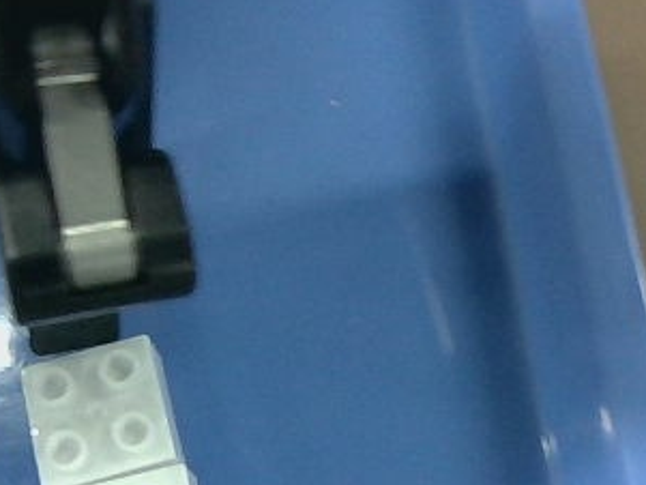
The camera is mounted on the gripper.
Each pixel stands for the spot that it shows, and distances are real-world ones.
- Judging from the image, how far is point 299,471 from point 477,99? Reply in plain English.
- Looks like 0.116 meters.
- From where the camera stands, is point 76,174 or point 185,99 closer? Reply in plain English.
- The nearer one is point 76,174.
- Point 391,241 — depth? Reply in plain English.
- 0.268 meters, roughly.
